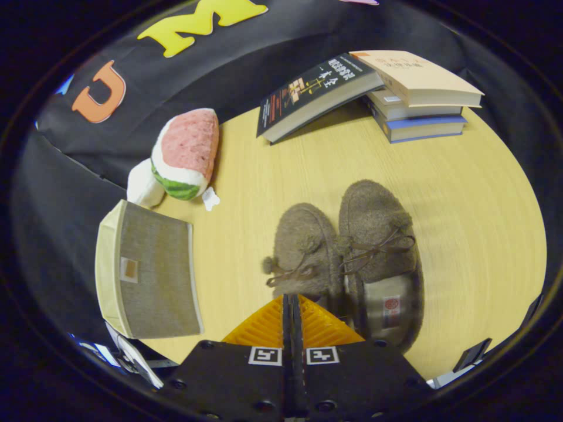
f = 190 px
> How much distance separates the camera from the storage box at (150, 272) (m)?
0.237 meters.
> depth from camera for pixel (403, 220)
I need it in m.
0.138 meters.
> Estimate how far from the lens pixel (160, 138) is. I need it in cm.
34.4 centimeters.
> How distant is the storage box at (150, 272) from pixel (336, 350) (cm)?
30.2 centimeters.
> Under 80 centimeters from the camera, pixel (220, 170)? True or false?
True.
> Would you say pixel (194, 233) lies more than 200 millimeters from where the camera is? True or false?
True.
